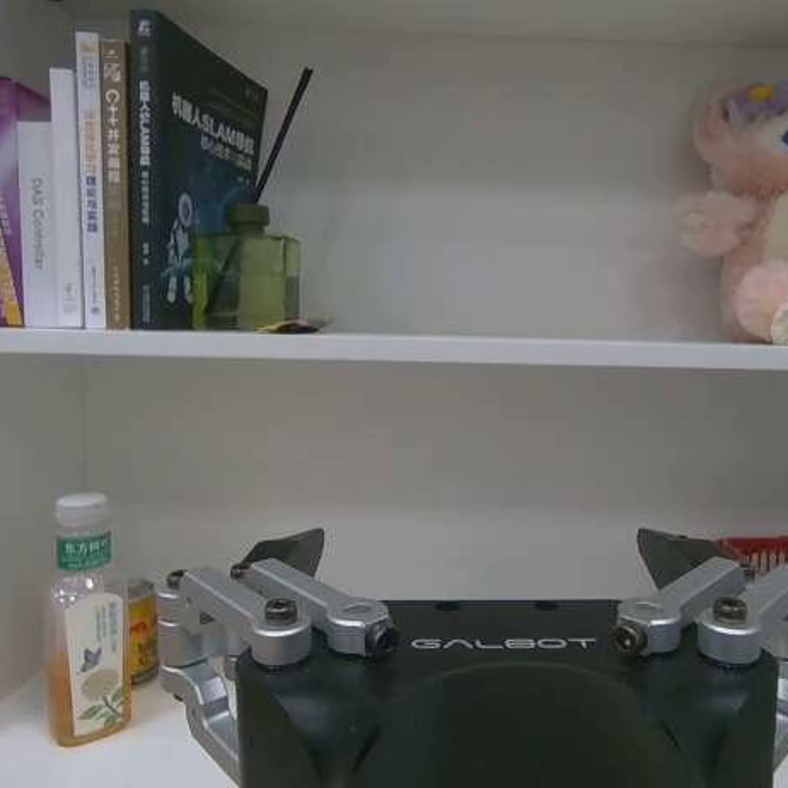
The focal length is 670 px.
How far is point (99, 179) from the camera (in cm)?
54.8
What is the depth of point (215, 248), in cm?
61.9
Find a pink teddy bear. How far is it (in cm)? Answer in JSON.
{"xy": [783, 217], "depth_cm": 64.4}
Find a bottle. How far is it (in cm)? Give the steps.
Location: (87, 599)
Edges: (80, 493), (91, 740)
Apparent span = √((91 - 80)² + (740 - 493)²) = 247 px
Real span ≈ 20.7 cm
Depth = focal length × real span / apparent span = 670 × 20.7 / 247 = 56.1 cm
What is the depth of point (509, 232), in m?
0.746
